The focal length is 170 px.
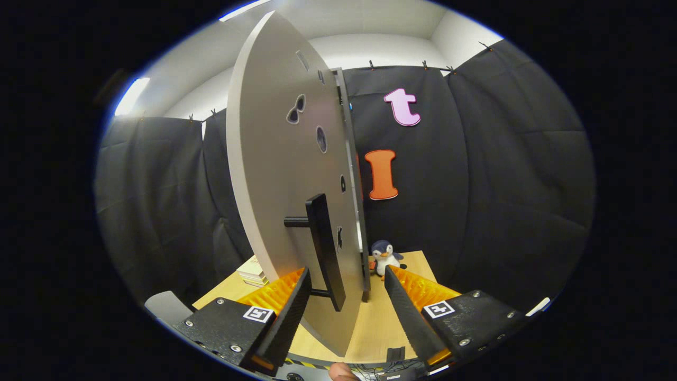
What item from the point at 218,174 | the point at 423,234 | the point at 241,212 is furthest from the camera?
the point at 218,174

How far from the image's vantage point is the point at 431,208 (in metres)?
0.820

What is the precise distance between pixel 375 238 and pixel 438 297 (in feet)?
2.849

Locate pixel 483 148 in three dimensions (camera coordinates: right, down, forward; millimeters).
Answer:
(719, -287, 642)

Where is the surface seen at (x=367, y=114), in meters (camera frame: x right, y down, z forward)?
(0.125, -0.490, 0.792)

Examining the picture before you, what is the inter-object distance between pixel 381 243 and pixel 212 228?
1.139m

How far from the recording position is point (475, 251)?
0.742m

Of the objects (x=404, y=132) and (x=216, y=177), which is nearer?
(x=404, y=132)

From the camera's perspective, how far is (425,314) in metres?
0.064

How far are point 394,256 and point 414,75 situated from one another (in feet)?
3.632

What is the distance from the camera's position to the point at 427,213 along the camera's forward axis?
0.829 meters

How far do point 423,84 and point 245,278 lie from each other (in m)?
1.519

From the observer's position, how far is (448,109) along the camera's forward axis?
0.683 metres

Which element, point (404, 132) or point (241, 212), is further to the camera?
point (404, 132)

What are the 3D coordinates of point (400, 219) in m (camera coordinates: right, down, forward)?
(0.299, 0.134, 0.869)

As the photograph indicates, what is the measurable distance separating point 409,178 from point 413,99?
1.628 ft

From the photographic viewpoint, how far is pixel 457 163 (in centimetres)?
73.5

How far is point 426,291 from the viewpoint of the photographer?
0.091m

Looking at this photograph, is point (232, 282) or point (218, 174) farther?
point (218, 174)

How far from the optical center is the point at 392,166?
82.6 centimetres

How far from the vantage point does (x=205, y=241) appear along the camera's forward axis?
0.907 meters

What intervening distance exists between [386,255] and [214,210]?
1186 millimetres

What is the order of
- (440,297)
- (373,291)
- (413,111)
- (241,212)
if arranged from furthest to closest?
(413,111)
(373,291)
(241,212)
(440,297)
